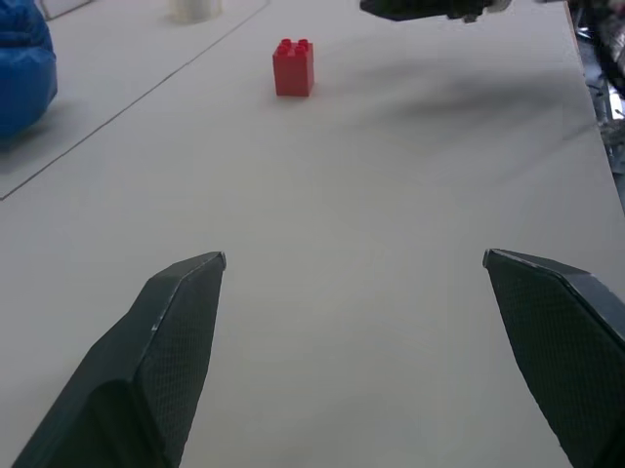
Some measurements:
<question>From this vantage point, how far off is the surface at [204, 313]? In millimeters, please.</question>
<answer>Maybe 84 mm.</answer>
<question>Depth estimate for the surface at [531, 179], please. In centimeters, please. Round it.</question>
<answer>Roughly 25 cm.</answer>
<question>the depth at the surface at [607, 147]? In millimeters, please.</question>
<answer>Approximately 278 mm.</answer>
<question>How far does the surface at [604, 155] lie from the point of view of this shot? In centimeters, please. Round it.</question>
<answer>The depth is 27 cm.</answer>
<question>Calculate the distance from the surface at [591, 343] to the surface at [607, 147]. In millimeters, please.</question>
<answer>About 285 mm, straight-line.</answer>
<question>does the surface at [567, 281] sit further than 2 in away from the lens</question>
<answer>Yes</answer>
